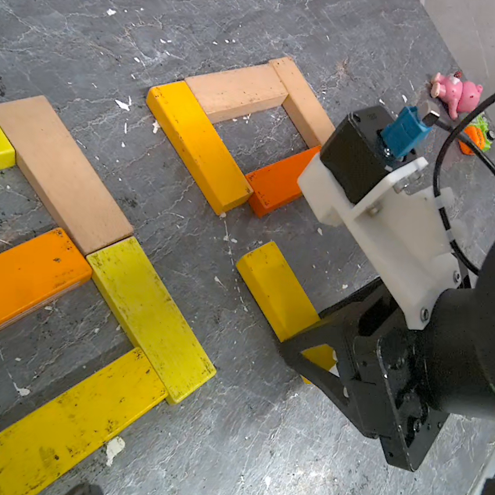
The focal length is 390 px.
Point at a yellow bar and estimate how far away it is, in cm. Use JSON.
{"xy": [1, 474], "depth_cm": 16.3}
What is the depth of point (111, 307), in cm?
21.2
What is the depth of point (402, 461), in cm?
17.5
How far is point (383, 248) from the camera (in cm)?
17.9
